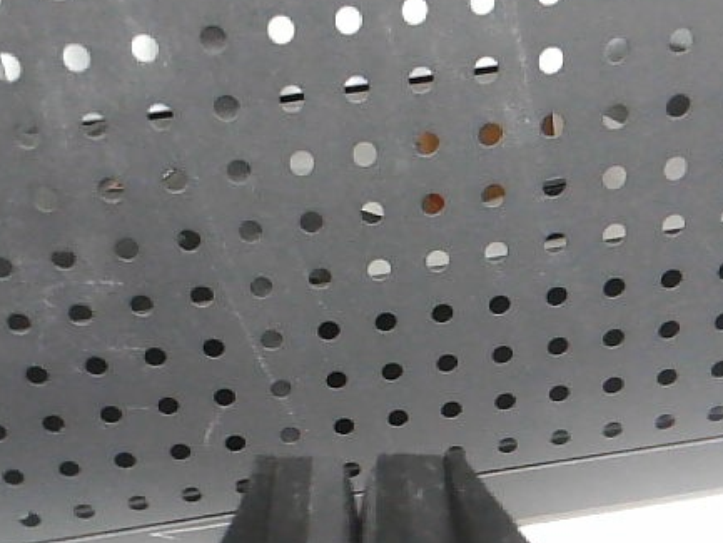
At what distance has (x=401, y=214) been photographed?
0.214m

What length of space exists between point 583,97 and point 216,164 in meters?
0.092

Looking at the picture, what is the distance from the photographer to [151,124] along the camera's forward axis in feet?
0.660

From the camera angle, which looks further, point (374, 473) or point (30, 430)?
point (30, 430)

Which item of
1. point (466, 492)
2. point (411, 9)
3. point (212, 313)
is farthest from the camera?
point (212, 313)

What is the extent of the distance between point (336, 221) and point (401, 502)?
125 millimetres

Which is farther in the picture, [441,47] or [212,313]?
[212,313]

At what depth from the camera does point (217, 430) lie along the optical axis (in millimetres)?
238

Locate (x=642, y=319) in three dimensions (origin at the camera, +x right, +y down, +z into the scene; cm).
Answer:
(7.9, 1.4, 23.3)

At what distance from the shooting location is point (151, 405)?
233mm

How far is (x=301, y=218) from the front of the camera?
21.4cm

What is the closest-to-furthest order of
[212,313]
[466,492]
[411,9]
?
[466,492] → [411,9] → [212,313]

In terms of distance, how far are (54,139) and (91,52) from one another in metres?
0.023

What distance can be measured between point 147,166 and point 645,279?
135 mm

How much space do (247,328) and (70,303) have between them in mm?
47

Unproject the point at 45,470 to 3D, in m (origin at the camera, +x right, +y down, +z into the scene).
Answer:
(-0.092, 0.058, 0.239)

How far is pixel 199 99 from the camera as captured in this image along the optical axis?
199 millimetres

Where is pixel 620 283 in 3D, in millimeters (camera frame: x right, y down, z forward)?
(72, 3, 230)

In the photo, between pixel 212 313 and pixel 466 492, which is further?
pixel 212 313

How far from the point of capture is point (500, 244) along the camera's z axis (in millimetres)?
222

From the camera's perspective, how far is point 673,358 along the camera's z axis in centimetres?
23.9

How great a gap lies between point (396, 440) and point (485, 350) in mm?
39

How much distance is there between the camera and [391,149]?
207 millimetres
